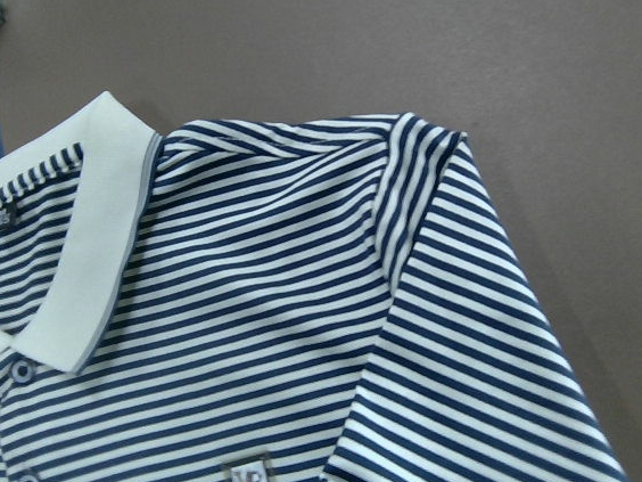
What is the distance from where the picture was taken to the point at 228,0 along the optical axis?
0.262 metres

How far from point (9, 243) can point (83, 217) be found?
0.158 ft

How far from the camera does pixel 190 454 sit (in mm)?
214

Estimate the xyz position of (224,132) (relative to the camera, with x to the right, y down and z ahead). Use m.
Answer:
(-0.042, -0.047, 0.230)

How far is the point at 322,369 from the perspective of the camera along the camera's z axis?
0.677ft

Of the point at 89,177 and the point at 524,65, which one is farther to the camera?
the point at 89,177

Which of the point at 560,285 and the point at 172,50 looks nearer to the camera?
the point at 560,285

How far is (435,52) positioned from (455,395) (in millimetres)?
143

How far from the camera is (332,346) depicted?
20.7 cm

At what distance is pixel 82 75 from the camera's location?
276 mm

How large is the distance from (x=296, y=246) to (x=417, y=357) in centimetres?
7.1

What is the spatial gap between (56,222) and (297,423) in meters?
0.151

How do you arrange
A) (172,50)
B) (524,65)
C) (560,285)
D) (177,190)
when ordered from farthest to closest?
(172,50), (177,190), (524,65), (560,285)

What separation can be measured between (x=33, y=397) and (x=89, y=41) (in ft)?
0.595

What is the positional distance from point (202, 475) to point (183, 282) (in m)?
0.080

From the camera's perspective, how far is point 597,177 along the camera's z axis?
19.9cm

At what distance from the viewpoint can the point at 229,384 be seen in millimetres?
216

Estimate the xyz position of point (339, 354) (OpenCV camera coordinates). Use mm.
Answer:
(7, 45, 206)

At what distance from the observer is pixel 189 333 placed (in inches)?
8.90

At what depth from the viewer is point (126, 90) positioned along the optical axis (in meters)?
0.267

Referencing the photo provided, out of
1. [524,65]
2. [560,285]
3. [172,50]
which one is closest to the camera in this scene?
[560,285]

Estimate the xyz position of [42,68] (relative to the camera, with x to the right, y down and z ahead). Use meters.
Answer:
(-0.150, -0.093, 0.284)

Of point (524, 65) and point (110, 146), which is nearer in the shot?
point (524, 65)
